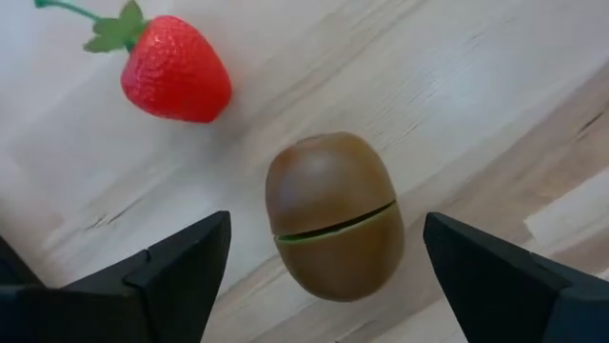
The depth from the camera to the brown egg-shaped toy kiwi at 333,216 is 107 millimetres.
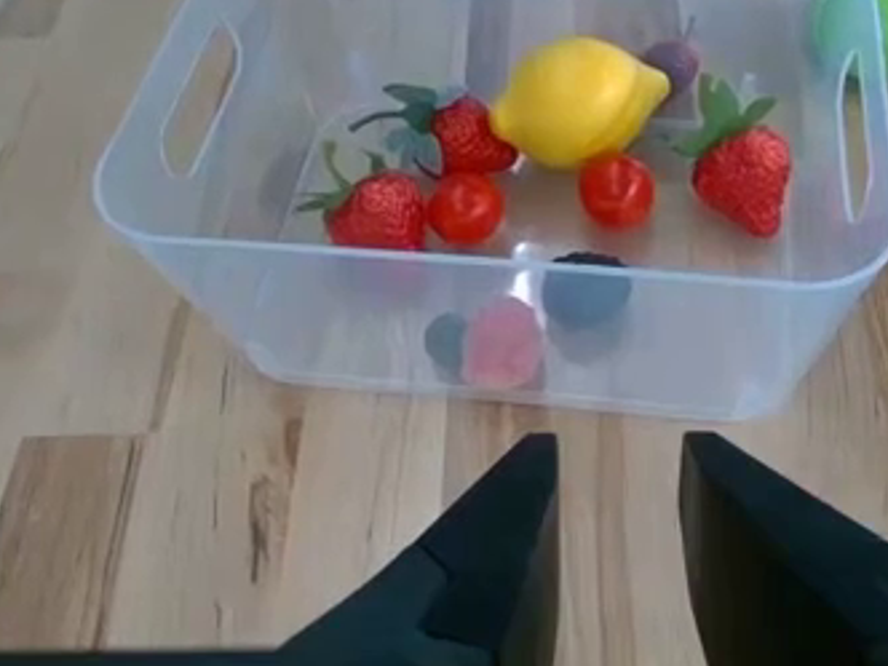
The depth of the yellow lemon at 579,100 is 276 millimetres.
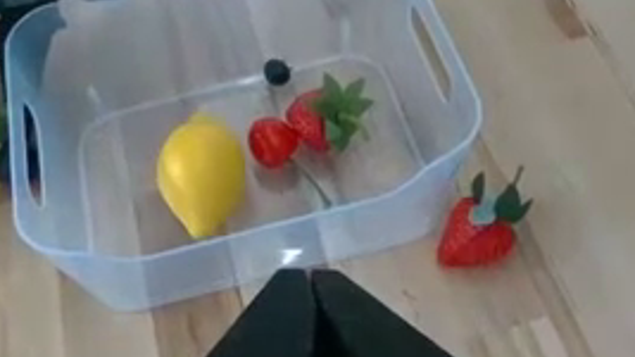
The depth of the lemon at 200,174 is 358 millimetres.
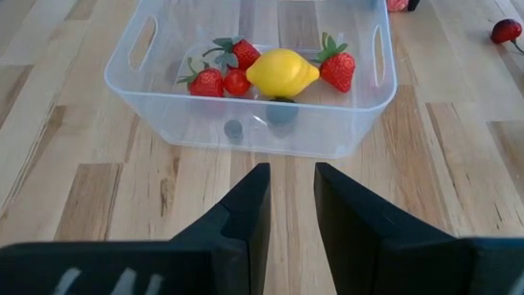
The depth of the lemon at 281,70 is 267 millimetres.
